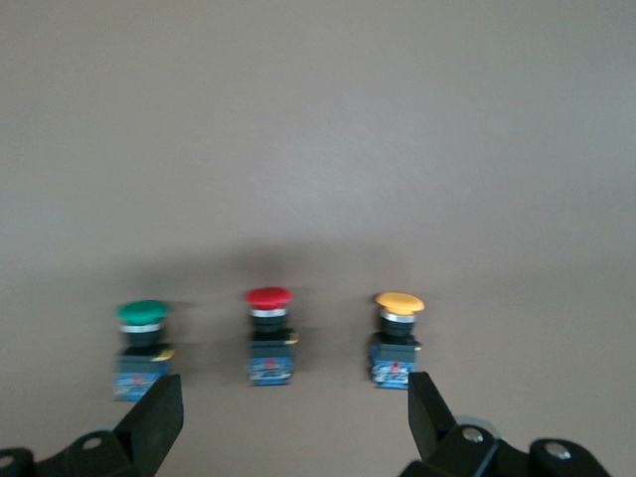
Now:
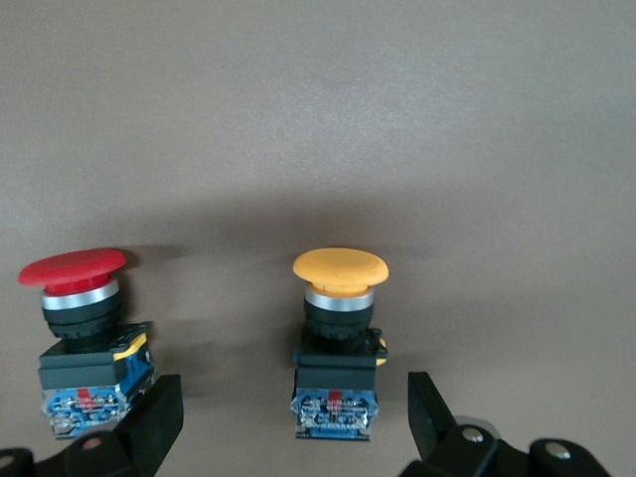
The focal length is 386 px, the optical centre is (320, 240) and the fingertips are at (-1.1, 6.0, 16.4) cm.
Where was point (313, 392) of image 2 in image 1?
[385, 363]
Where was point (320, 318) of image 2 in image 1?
[390, 325]
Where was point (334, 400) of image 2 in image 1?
[395, 367]
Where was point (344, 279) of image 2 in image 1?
[404, 307]
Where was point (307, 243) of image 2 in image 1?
[380, 288]
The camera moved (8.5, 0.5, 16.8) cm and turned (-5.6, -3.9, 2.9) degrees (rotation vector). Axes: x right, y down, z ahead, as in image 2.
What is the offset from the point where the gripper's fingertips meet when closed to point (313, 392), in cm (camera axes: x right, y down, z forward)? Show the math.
Match in image 1: (385, 363)
Lens distortion: small
Corrected for the turn = (385, 363) rotated by (5.6, 3.9, -2.9) degrees = (416, 320)
Shift in x = 416 - 313 = 103 px
Pixels from centre = 416 - 320 = 96 px
Depth = (focal length · move right - pixels from centre · move ahead) / shift = (386 · 8.5 - 96 · 16.8) / 103 = (3281 - 1612.8) / 103 = 1668.2 / 103 = 16.2 cm
Right of the camera = (x - centre x) · depth / focal length = (313 - 320) · 16.2 / 386 = -0.3 cm
Down from the camera = (y - centre y) · depth / focal length = (392 - 240) · 16.2 / 386 = 6.4 cm
Offset = (right, down, depth) - fingertips = (-0.3, 6.4, 16.2) - (-1.1, 6.0, 16.4) = (0.8, 0.4, -0.2) cm
Between the fingers? yes
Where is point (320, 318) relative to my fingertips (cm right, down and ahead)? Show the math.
Match in image 1: (390, 325)
Lens distortion: small
Corrected for the turn = (390, 325) rotated by (5.6, 3.9, -2.9) degrees = (419, 283)
Shift in x = 419 - 320 = 99 px
Pixels from centre = 419 - 320 = 99 px
Depth = (focal length · move right - pixels from centre · move ahead) / shift = (386 · 8.5 - 99 · 16.8) / 99 = (3281 - 1663.2) / 99 = 1617.8 / 99 = 16.3 cm
Right of the camera = (x - centre x) · depth / focal length = (320 - 320) · 16.3 / 386 = 0.0 cm
Down from the camera = (y - centre y) · depth / focal length = (318 - 240) · 16.3 / 386 = 3.3 cm
Offset = (right, down, depth) - fingertips = (0.0, 3.3, 16.3) - (-1.1, 6.0, 16.4) = (1.1, -2.7, -0.1) cm
Between the fingers? no
